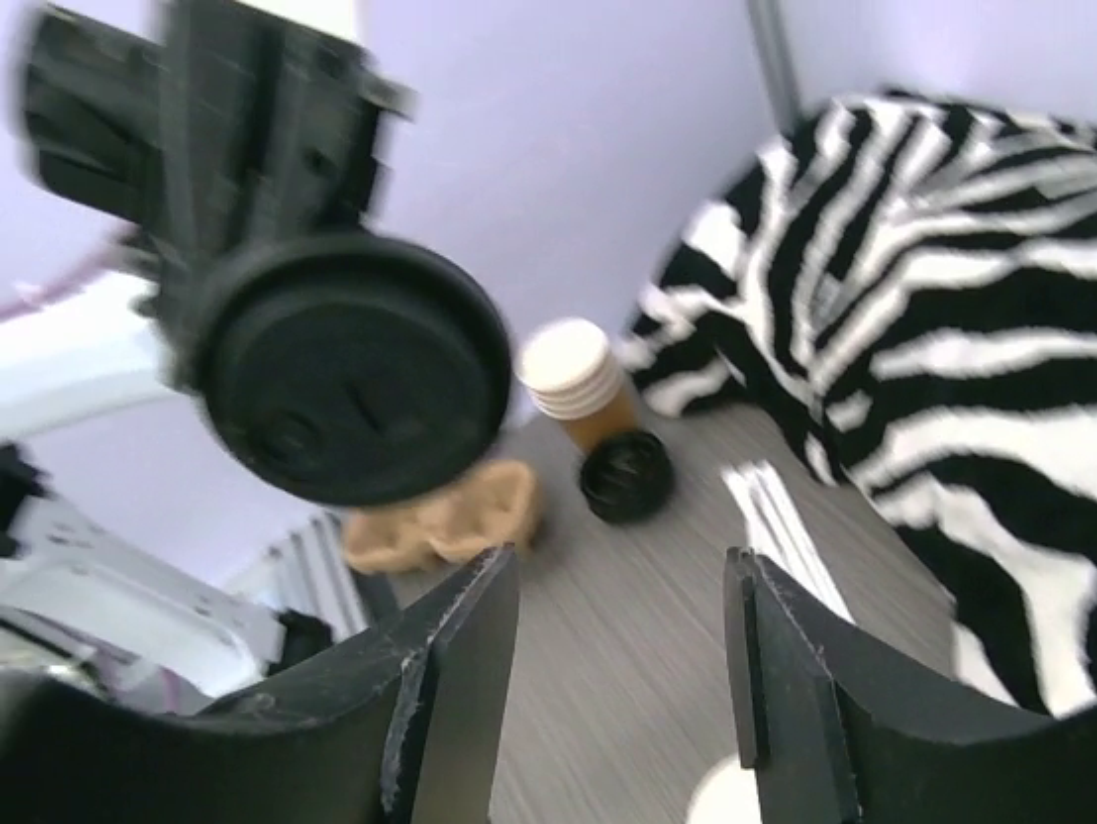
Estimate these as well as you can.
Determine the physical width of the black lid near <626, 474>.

Something like 0.08 m.

